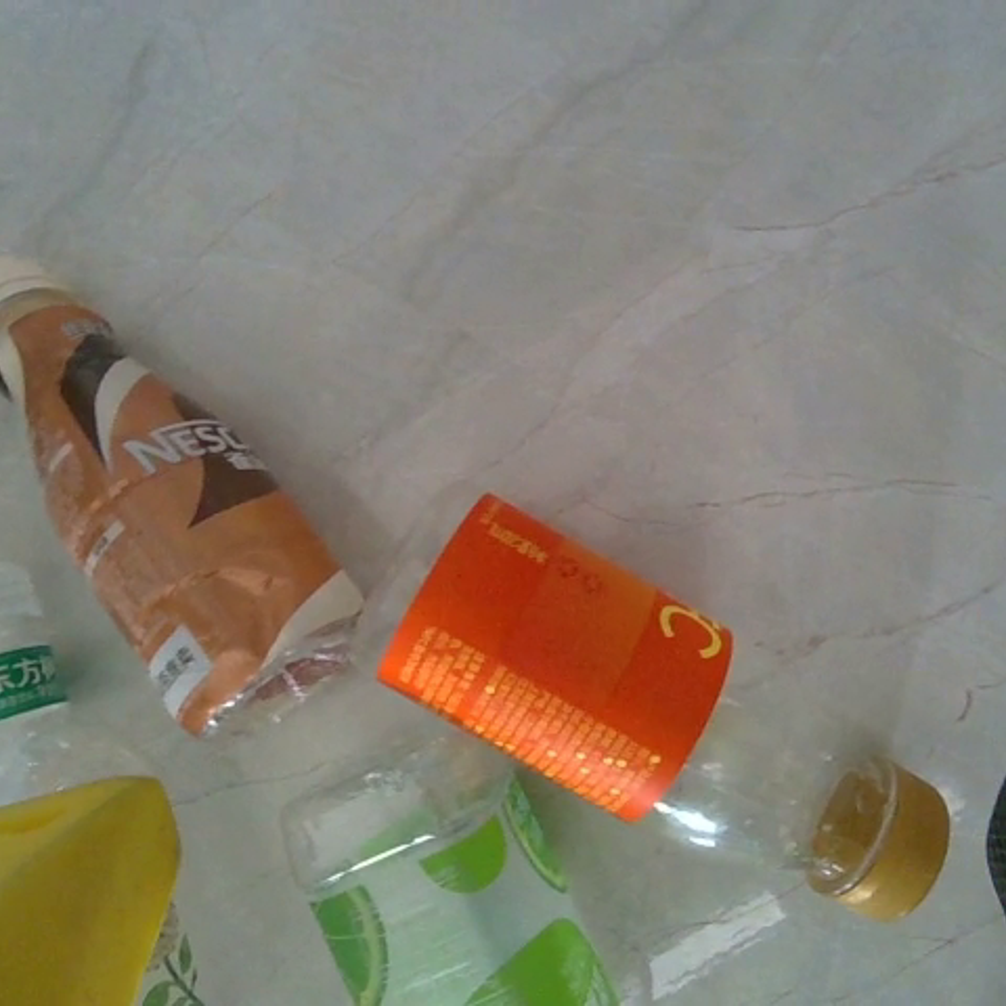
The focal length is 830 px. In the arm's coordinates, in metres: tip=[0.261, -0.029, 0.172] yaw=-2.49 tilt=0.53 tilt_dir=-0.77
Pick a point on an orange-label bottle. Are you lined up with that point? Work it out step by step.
Orange-label bottle: at (543, 648)
Spot straight below the gripper: (617, 683)
Error right in the image ≈ -0.018 m
Error up in the image ≈ 0.008 m
Image right, in the arm's axes = (cos(yaw), sin(yaw)) = (cos(-2.49), sin(-2.49)) = (-0.795, -0.606)
Image up, in the arm's axes = (-sin(yaw), cos(yaw)) = (0.606, -0.795)
Move = error right × image right + error up × image up = -0.018 × (-0.795, -0.606) + 0.008 × (0.606, -0.795) = (0.019, 0.005) m
Goal = tip + move = (0.261, -0.029) + (0.019, 0.005) = (0.280, -0.024) m
Distance to move = √(0.019² + 0.005²) = 0.01965 m
Lined up (within 0.02 m)? 0.01965 < 0.02, so yes
